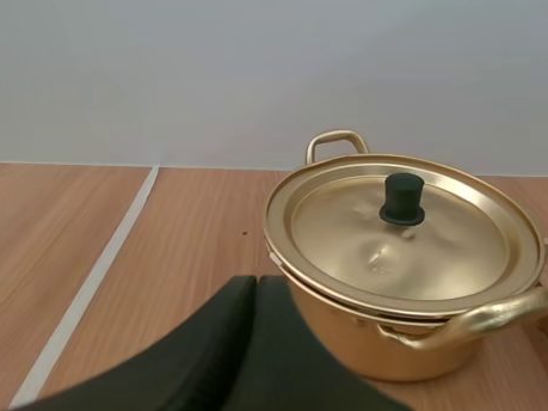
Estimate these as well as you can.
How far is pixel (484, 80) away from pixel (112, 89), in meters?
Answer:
0.366 meters
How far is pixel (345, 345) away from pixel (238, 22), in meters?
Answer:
0.303 meters
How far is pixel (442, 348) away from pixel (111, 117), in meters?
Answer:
0.395 meters
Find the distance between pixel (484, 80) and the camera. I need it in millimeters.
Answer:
433 millimeters
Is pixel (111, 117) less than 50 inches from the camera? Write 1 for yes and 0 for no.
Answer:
1
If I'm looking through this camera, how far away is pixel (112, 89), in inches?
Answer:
18.3 inches
